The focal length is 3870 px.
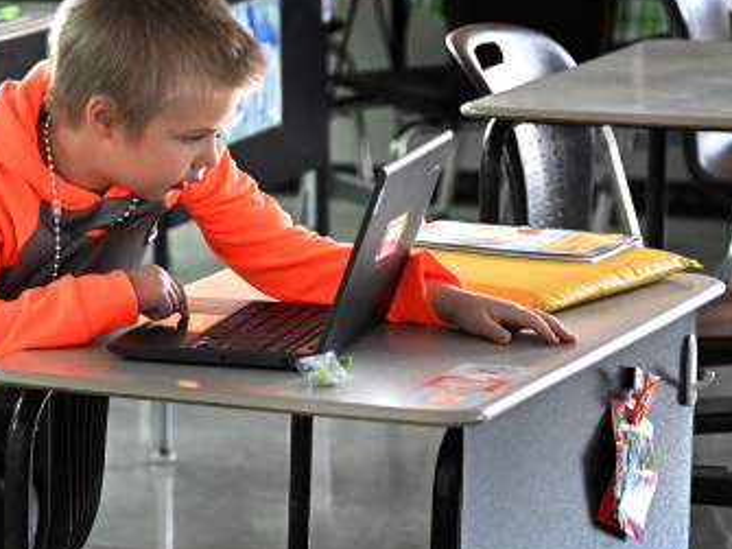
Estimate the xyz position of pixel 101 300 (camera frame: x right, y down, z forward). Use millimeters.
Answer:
(-229, 23, 3350)

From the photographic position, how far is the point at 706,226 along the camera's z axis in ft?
38.3

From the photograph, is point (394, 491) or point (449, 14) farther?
point (449, 14)

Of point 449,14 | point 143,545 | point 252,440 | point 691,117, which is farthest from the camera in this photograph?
point 449,14

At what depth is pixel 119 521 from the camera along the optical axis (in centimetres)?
690

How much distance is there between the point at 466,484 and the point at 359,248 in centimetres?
22

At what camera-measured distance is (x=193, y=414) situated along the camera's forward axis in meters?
8.19

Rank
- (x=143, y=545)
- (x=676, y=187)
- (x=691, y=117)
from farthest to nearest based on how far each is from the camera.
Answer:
1. (x=676, y=187)
2. (x=143, y=545)
3. (x=691, y=117)

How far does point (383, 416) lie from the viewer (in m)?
2.96

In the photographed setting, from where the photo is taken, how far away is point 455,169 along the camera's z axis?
38.7ft

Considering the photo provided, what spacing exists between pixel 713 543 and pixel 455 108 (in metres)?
3.17

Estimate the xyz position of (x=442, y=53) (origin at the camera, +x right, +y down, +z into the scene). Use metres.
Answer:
(0.25, -0.73, 12.88)

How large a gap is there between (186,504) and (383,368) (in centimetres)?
386

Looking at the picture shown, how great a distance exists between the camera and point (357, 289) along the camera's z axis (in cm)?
334

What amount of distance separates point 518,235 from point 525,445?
792 millimetres

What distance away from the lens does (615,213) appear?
11133 millimetres

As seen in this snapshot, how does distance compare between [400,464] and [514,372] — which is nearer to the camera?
[514,372]

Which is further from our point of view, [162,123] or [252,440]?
[252,440]

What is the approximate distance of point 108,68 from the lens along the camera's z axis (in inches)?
134

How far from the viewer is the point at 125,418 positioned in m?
8.16

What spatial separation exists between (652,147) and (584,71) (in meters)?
0.44

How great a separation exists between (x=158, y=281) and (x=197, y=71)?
7.4 inches

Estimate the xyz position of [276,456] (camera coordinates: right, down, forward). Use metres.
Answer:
(-0.18, 0.36, 7.67)
